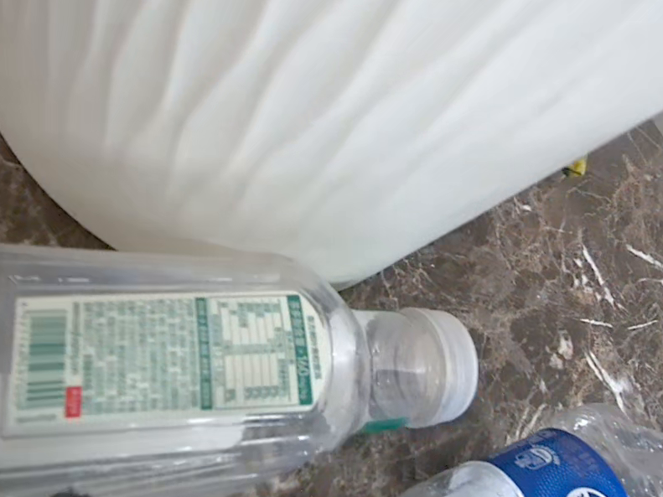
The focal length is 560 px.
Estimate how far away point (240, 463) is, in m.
0.138
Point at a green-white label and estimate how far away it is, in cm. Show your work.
Location: (120, 356)
Opposite edges: (12, 362), (330, 347)
Size in the image = sqrt((330 - 12)^2 + (362 - 347)^2) = 318 px
Real size ≈ 7.6 cm
Depth = focal length * real size / size in the image = 560 * 7.6 / 318 = 13.4 cm
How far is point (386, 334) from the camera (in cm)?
17.9
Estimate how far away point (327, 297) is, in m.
0.173
